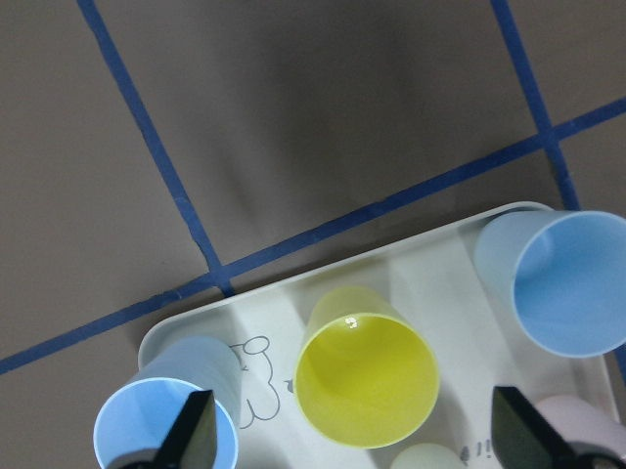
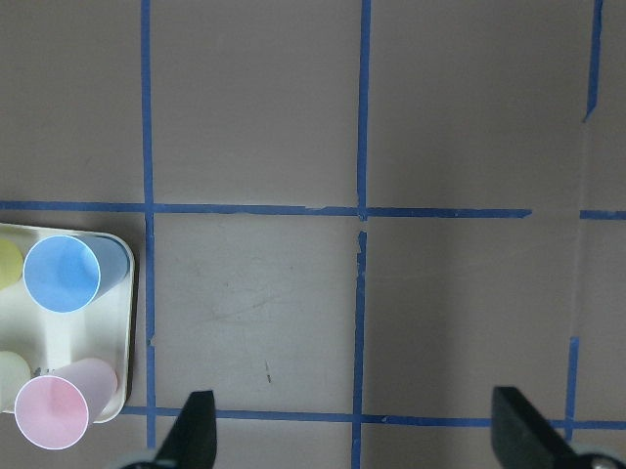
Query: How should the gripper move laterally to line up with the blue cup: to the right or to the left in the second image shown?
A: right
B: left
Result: B
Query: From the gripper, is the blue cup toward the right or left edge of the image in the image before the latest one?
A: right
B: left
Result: A
